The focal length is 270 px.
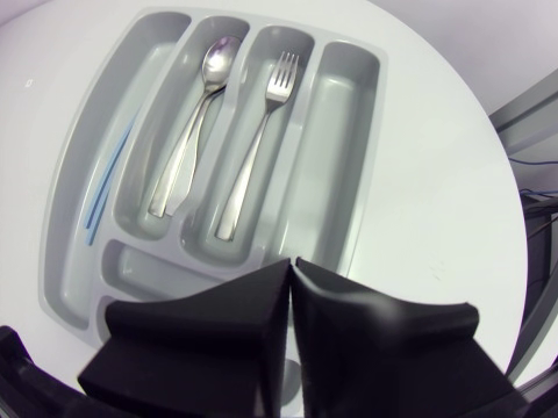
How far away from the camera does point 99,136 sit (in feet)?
0.772

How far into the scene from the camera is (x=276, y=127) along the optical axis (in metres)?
0.243

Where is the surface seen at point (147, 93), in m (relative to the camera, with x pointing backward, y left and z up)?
(-0.255, 0.154, 0.130)

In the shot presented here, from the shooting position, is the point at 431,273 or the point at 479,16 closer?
the point at 431,273

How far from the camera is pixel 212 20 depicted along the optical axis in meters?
0.211

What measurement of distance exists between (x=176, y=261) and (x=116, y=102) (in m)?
0.202

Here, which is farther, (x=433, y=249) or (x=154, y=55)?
(x=154, y=55)

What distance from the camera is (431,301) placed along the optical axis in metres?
0.233

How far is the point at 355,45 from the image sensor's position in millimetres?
211

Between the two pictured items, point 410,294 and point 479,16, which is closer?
point 410,294

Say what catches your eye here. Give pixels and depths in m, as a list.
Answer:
- fork (278,92): 0.230 m
- spoon (193,117): 0.245 m
- organizer (74,199): 0.219 m
- thin blue stick (106,173): 0.236 m

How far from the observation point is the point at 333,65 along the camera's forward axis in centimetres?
23.6

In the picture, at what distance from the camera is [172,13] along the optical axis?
0.695ft

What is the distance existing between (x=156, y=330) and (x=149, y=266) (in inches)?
8.20

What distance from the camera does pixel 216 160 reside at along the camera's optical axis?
221 mm

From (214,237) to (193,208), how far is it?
3.6 cm

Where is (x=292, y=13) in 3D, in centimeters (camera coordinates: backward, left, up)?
(-28.1, -1.4, 26.0)

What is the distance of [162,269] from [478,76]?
692 millimetres
